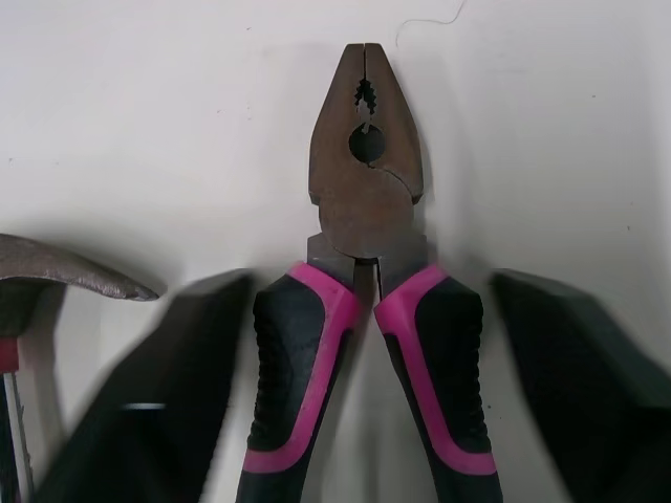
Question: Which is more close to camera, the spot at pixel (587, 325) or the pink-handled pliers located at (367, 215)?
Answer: the spot at pixel (587, 325)

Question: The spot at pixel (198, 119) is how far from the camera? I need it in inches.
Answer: 4.2 in

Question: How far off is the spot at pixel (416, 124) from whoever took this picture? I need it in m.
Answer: 0.106 m

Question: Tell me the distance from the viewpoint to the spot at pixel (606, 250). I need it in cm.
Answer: 10.1 cm

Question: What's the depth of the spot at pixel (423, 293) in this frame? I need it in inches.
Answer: 3.4 in

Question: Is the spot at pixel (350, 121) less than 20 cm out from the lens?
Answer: yes

